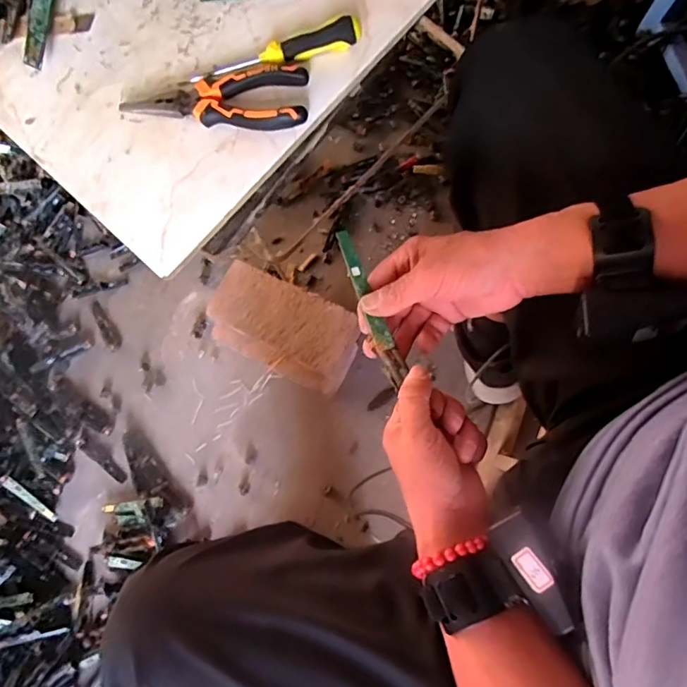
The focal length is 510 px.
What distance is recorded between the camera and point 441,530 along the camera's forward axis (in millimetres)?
329

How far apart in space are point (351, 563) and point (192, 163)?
0.342 m

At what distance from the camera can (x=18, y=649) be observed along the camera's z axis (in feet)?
2.411

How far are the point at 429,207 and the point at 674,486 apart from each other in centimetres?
66.0

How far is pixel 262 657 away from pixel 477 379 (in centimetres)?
50.4

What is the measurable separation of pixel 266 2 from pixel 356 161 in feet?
1.481

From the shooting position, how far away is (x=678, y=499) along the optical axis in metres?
0.262

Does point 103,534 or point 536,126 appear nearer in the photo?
point 536,126

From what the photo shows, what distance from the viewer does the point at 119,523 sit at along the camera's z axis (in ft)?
2.557

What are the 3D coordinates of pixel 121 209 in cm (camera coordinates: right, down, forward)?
(-18.2, -11.0, 41.6)

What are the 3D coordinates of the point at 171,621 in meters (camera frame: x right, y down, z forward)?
(-0.108, 0.175, 0.320)

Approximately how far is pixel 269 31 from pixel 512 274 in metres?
0.300

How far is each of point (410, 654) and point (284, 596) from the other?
0.088m

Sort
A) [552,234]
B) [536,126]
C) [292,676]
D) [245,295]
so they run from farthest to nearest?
[245,295] > [536,126] > [552,234] > [292,676]

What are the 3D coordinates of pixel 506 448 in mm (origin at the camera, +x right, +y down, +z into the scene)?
(236, 153, 738)

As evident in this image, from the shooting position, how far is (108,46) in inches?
17.77

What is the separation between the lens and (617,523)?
27.7 centimetres

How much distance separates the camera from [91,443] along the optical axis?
0.819 m

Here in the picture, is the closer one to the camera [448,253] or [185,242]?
[448,253]

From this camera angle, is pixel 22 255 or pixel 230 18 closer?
pixel 230 18

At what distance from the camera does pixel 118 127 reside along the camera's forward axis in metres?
0.431

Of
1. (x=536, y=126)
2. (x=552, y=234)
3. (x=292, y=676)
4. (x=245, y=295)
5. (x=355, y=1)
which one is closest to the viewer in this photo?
(x=292, y=676)

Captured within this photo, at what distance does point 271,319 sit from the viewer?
0.758m
